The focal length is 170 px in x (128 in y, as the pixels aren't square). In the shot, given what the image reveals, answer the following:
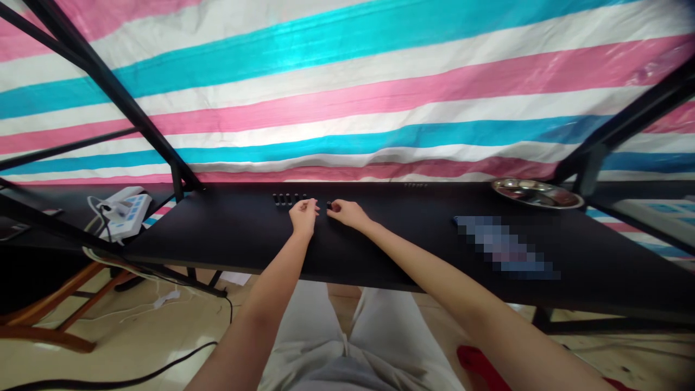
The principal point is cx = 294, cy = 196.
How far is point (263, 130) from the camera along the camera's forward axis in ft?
1.49

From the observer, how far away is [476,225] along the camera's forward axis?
368 millimetres

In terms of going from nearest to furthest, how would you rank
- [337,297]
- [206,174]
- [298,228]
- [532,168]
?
[298,228]
[532,168]
[206,174]
[337,297]

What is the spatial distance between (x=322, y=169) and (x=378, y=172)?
180 mm

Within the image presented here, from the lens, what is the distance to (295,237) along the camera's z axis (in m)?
0.35

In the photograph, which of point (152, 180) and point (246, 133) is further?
point (152, 180)

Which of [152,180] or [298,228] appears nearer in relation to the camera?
[298,228]

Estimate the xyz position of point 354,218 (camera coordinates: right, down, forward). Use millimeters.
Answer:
(130, 63, 373)

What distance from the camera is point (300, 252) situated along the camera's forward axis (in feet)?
1.11

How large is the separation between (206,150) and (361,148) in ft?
1.60

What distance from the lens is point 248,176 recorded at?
638 mm

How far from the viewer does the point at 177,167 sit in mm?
615

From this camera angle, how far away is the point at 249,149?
1.730 feet

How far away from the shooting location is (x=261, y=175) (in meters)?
0.61

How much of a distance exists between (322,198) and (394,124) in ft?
1.38

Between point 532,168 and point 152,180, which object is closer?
point 532,168

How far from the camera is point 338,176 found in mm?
584

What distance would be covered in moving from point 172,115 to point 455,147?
2.478 ft

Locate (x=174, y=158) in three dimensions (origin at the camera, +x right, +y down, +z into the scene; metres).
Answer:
(-0.417, -0.175, 0.598)

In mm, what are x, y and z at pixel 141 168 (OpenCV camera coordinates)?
(-660, -157, 743)

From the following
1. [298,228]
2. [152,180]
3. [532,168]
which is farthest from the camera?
[152,180]

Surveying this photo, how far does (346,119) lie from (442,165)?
1.094 feet

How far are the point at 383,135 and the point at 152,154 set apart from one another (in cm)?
77.1
